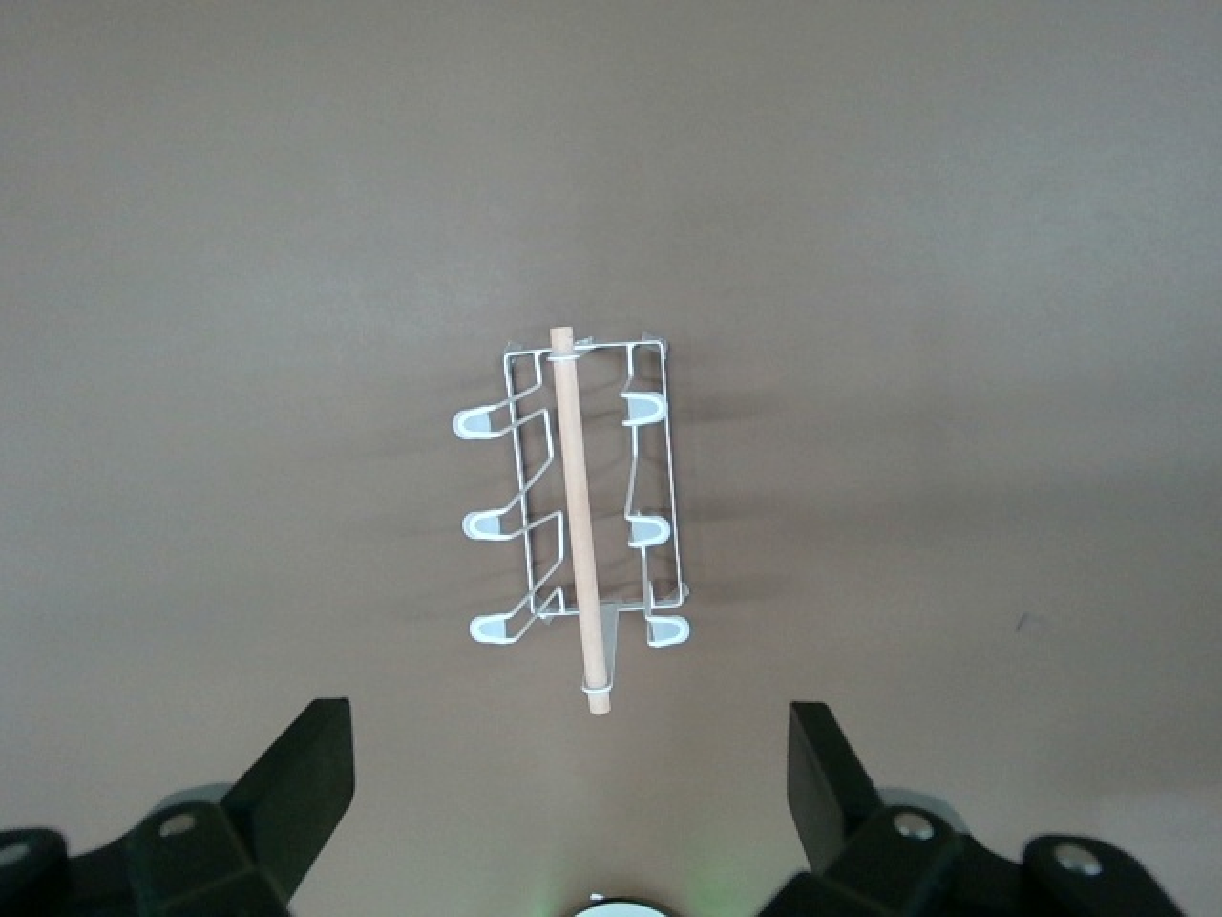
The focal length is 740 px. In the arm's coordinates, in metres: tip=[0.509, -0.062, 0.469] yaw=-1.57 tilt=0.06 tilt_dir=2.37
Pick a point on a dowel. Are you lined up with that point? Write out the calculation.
Dowel: pixel (562, 335)
Spot straight below the gripper: (628, 467)
Gap right in the picture ≈ -0.032 m
Gap up in the picture ≈ 0.103 m
Picture right, in the arm's axes = (cos(yaw), sin(yaw)) = (cos(-1.57), sin(-1.57)) = (0.001, -1.000)
Picture up, in the arm's axes = (-sin(yaw), cos(yaw)) = (1.000, 0.001)
Move = gap right × picture right + gap up × picture up = -0.032 × (0.001, -1.000) + 0.103 × (1.000, 0.001) = (0.103, 0.032) m
Goal = tip + move = (0.509, -0.062) + (0.103, 0.032) = (0.612, -0.030) m
Length of the move = √(0.103² + 0.032²) = 0.108 m
Lined up (within 0.02 m)? 0.108 ≥ 0.02, so no
